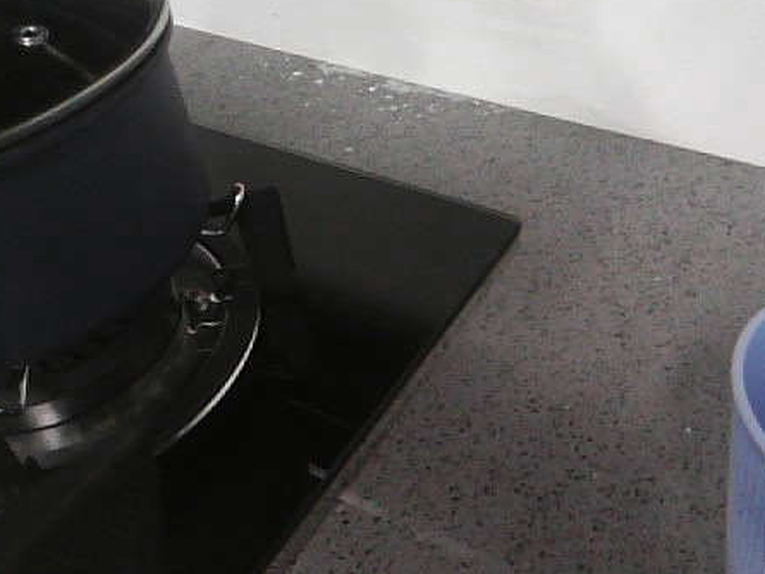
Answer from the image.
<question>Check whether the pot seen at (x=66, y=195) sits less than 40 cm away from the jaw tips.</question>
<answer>yep</answer>
